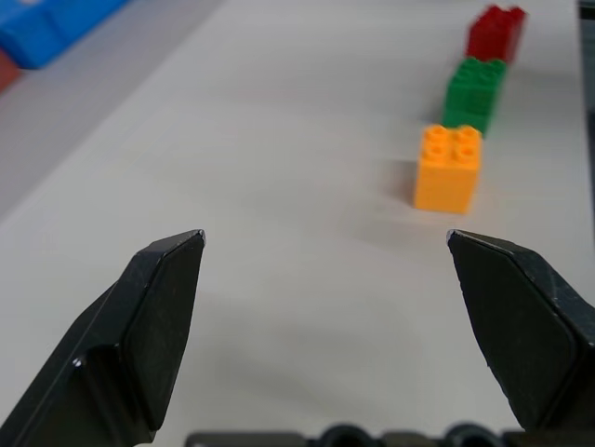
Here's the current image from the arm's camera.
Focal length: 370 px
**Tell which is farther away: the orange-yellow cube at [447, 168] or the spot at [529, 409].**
The orange-yellow cube at [447, 168].

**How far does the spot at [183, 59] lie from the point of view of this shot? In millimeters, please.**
377mm.

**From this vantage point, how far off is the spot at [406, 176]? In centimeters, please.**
22.8cm.

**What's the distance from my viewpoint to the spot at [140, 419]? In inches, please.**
2.7in.

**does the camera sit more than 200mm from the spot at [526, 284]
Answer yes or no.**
No.

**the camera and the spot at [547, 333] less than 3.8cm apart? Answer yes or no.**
No.

